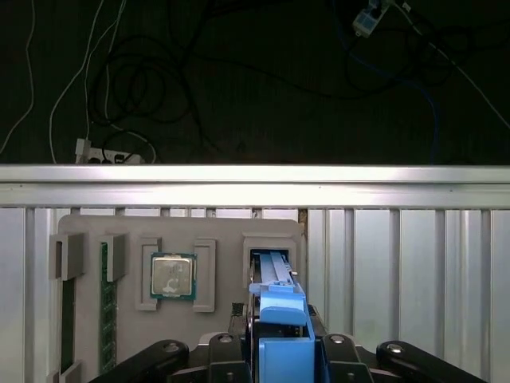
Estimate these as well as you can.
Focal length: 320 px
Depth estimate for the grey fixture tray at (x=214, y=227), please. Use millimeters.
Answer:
about 270 millimeters
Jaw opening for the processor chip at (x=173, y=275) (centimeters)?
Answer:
about 3.7 centimeters
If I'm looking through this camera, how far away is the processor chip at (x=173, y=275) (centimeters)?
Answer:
about 25.8 centimeters
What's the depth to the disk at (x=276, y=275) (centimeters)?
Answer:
about 17.5 centimeters
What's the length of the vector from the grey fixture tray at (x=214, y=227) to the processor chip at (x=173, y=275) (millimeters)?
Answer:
about 52 millimeters
